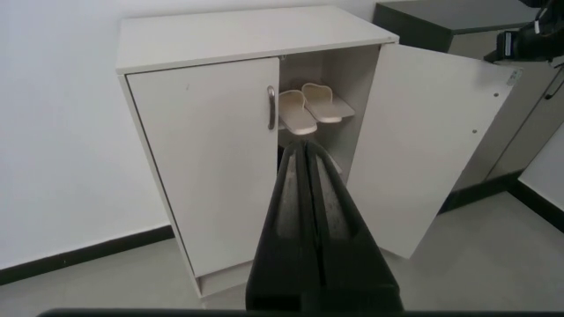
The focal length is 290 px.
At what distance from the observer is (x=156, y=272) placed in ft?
3.061

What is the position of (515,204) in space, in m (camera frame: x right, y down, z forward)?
(1.002, 0.183, 1.208)

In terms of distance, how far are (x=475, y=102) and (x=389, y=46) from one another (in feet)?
0.625

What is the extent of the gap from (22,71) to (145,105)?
0.376 metres

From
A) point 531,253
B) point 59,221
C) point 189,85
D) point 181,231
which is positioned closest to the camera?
point 189,85

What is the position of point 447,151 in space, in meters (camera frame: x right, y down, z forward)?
(0.358, -0.021, 0.612)

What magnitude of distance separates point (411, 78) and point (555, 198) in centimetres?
107.3

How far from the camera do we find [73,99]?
649mm

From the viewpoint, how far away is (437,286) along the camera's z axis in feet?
3.116

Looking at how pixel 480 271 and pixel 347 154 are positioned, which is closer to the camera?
pixel 347 154

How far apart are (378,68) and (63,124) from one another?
724 mm

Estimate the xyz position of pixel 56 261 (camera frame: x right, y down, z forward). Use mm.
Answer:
(-703, 313, 899)

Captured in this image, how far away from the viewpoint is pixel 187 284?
0.911 meters

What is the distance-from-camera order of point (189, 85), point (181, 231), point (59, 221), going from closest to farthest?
1. point (189, 85)
2. point (181, 231)
3. point (59, 221)

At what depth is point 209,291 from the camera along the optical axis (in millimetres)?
876

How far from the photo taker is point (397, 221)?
788 millimetres

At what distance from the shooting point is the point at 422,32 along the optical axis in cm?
65.2

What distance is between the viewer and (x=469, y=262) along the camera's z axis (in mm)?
1017

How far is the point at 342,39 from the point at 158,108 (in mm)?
333

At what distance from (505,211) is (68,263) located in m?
1.646

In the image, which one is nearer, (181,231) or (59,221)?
(181,231)

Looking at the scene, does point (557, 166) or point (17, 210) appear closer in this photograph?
point (17, 210)

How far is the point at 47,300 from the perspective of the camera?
0.861 metres
